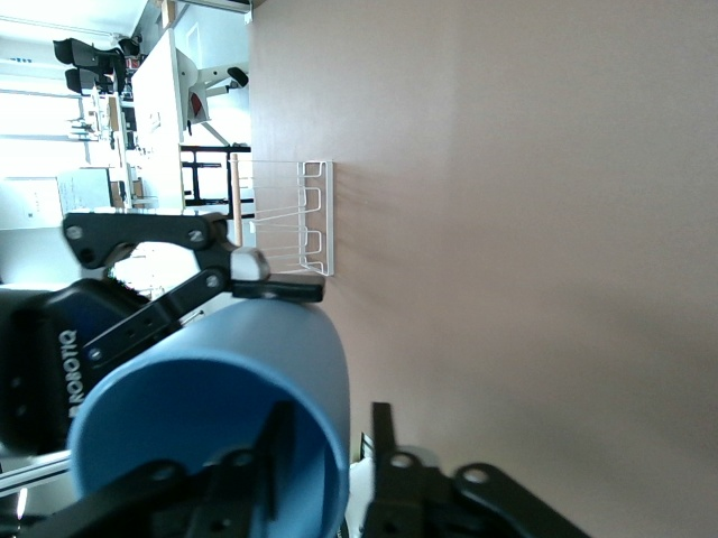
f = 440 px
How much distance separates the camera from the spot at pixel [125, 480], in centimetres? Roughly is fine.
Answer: 11 centimetres
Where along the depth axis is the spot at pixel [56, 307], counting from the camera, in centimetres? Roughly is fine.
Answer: 22 centimetres
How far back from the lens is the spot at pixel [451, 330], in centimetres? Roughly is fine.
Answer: 60 centimetres
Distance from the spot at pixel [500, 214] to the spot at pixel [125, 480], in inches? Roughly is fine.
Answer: 18 inches
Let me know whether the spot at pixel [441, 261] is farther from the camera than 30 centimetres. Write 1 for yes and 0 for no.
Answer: 1
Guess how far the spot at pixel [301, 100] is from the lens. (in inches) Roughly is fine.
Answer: 34 inches
